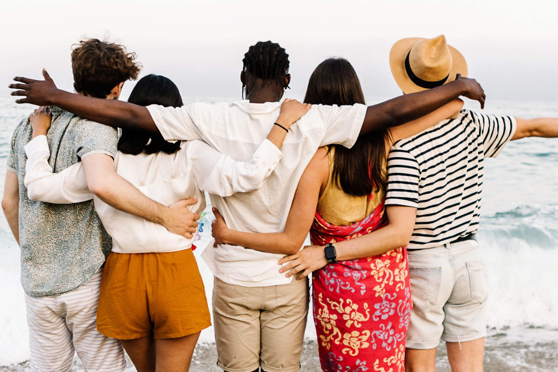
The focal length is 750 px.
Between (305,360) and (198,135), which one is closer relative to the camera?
(198,135)

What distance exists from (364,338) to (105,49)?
1.43 m

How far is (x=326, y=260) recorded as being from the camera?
2634 mm

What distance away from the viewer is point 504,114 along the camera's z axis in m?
2.82

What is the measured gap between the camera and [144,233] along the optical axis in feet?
8.85

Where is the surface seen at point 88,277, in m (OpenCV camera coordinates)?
(-0.72, 0.35, 2.85)

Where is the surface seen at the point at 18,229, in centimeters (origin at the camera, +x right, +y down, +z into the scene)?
(-104, 18, 301)

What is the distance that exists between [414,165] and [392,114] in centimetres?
23

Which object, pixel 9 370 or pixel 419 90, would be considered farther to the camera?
pixel 9 370

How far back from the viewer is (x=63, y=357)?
9.79ft

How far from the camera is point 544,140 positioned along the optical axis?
16905 mm

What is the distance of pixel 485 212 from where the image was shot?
32.9ft

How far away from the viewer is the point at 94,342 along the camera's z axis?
2906 millimetres

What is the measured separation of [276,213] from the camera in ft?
8.63

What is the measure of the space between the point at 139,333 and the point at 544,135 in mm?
1796

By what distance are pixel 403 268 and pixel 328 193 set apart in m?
0.40

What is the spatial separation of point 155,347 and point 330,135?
1.06 metres

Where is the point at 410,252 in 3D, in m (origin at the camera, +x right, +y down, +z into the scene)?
(0.51, 0.26, 2.89)

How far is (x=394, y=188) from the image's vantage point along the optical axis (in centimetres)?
265

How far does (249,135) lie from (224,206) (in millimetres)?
277

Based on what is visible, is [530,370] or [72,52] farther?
[530,370]
